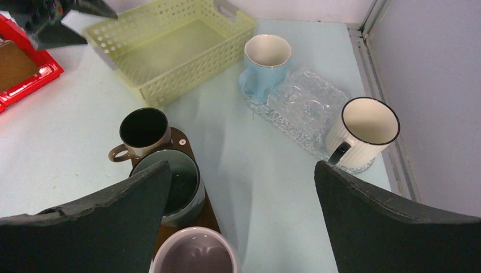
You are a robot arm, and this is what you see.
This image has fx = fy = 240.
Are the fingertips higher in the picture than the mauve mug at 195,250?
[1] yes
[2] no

1

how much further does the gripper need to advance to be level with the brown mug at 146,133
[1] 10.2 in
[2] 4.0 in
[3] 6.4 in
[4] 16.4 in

3

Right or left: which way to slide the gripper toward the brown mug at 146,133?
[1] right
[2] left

2

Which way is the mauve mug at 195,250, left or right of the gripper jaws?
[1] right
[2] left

2

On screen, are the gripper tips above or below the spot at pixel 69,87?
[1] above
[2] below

2

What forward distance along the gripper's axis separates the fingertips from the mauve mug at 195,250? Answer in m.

0.009 m.

